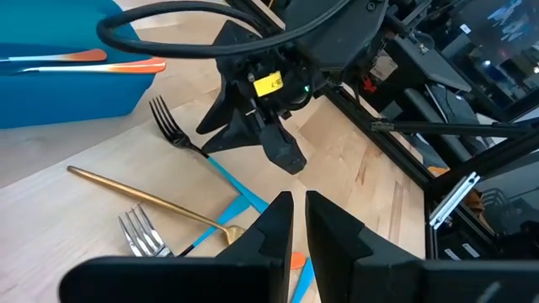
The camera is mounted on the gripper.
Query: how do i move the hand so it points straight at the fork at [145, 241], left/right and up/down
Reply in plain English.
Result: 4.9 in to the left and 4.0 in down to line up with the fork at [145, 241].
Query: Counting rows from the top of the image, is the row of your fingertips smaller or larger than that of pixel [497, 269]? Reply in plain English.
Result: The row number is smaller for the fingertips.
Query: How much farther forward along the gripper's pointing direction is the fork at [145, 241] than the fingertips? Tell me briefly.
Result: The fork at [145, 241]: 4.1 in.
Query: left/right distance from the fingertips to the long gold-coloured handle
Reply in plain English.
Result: 6.5 in to the left to line up with the long gold-coloured handle.
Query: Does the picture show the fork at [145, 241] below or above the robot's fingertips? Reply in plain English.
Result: The fork at [145, 241] appears below the robot's fingertips in the picture.
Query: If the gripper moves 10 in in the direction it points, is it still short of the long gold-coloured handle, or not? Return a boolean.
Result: False
